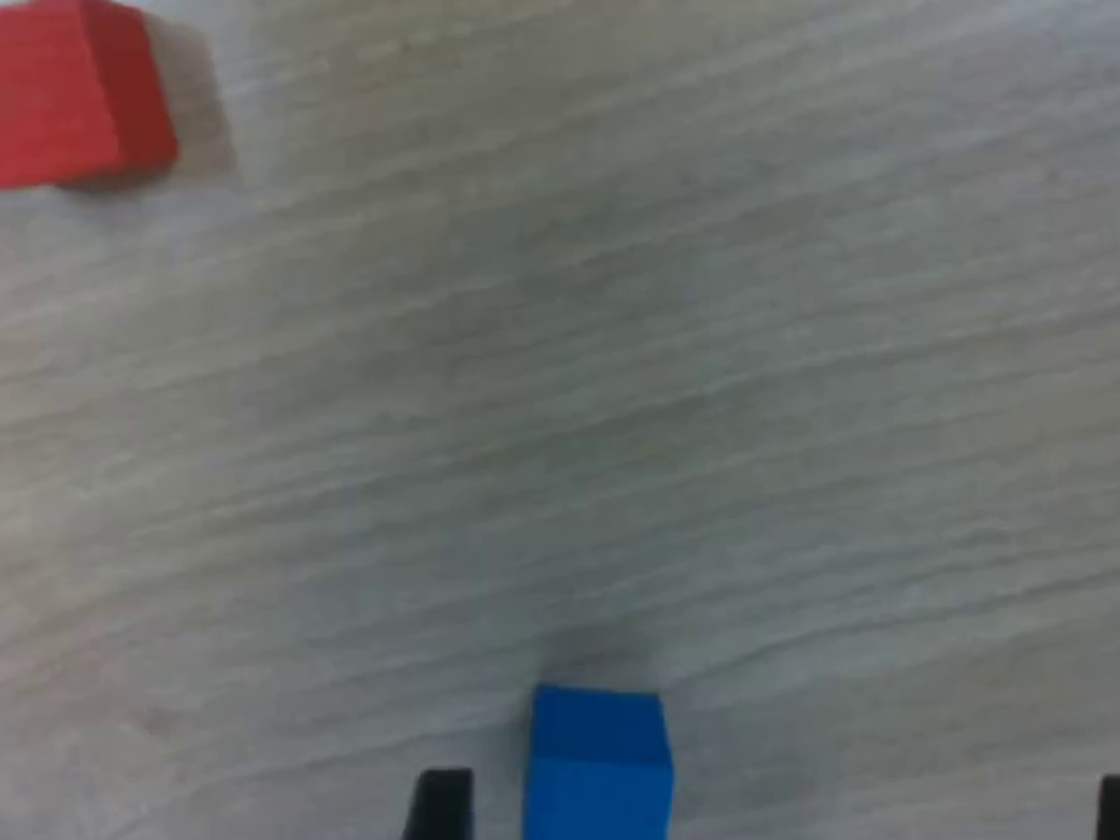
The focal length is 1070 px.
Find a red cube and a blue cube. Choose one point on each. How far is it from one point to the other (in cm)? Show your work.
Red cube: pixel (83, 109), depth ≈ 16.4 cm
Blue cube: pixel (601, 760), depth ≈ 19.0 cm
Gap in the image plane ≈ 13.4 cm
Depth gap = 19.0 − 16.4 = 2.6 cm
Straight-line distance = √(gap in the image plane² + depth gap²) = √(13.4² + 2.6²) = 13.6 cm
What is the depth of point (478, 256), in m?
0.193
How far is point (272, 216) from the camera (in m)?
0.192
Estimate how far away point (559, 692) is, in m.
0.212
